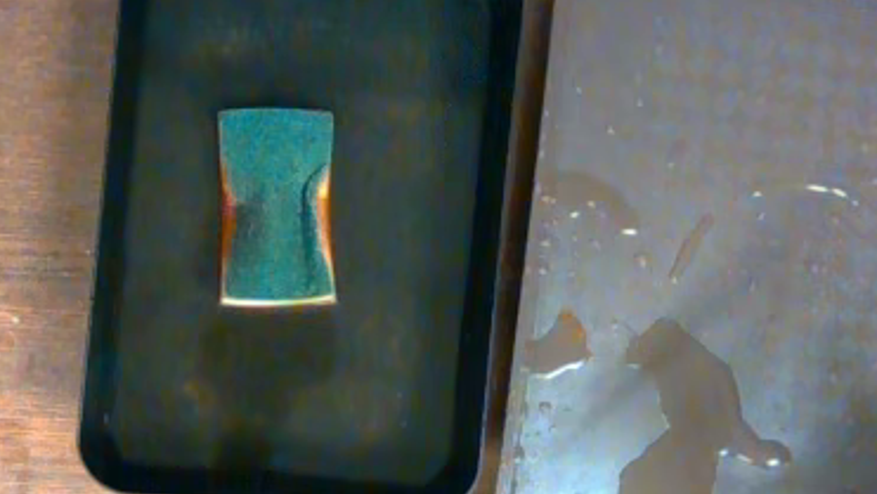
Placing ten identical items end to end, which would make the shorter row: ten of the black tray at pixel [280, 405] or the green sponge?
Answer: the green sponge
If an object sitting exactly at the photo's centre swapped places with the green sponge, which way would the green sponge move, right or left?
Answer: right
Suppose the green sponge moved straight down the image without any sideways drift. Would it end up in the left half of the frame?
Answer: yes
